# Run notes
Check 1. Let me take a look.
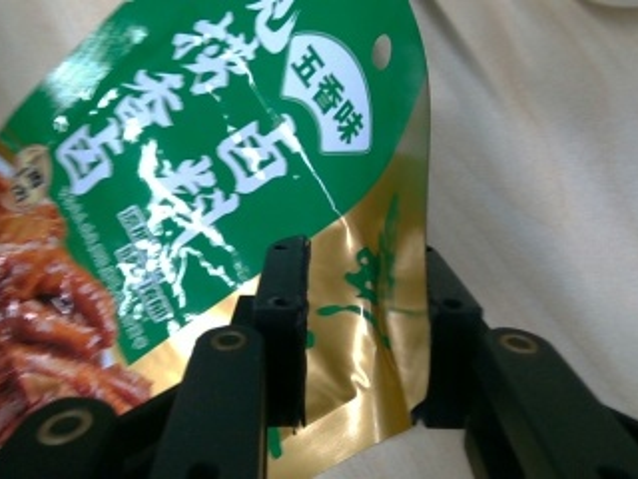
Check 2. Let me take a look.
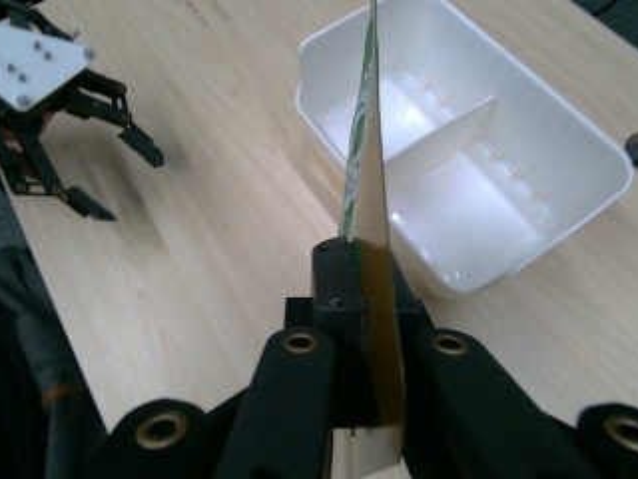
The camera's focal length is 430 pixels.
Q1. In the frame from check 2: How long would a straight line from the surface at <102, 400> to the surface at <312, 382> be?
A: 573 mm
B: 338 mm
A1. B

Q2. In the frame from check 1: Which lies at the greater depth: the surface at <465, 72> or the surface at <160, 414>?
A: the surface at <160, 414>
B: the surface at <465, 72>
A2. B

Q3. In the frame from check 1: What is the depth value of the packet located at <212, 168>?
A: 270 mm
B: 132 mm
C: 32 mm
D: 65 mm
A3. B

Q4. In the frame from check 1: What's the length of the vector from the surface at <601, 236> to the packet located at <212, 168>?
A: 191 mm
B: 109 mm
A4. B

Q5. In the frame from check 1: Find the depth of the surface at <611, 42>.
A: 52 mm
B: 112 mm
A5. B

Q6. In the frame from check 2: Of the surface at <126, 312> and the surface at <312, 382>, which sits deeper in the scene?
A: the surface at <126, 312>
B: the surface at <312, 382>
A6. A

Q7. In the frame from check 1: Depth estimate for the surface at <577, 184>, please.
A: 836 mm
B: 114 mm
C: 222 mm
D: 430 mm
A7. B

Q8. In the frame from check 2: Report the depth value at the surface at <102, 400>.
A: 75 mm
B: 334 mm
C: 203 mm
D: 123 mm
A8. B

